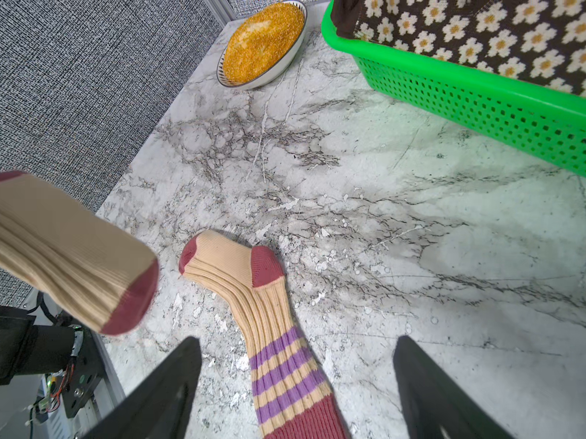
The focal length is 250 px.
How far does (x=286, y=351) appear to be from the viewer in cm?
25.5

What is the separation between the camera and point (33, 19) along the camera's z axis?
0.479 meters

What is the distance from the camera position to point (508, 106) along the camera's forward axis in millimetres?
186

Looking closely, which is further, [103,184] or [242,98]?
[103,184]

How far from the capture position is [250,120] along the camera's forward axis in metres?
0.460

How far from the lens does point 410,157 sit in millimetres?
278

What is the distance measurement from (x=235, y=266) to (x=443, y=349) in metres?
0.240

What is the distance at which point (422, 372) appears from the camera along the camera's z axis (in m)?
0.076

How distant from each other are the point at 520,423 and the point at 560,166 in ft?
0.606

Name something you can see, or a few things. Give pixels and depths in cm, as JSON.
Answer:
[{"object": "matching sock", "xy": [258, 289], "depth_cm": 29.7}]

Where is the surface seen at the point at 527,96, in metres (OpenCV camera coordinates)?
(0.148, -0.073, 0.150)

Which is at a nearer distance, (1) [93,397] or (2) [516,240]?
(2) [516,240]

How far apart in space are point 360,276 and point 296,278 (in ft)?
0.246

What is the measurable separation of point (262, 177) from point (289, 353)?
9.19 inches

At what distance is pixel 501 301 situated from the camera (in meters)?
0.194

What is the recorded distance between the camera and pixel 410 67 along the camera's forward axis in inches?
8.19

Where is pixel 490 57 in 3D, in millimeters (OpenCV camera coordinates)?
(179, -137, 216)

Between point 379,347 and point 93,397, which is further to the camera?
point 93,397
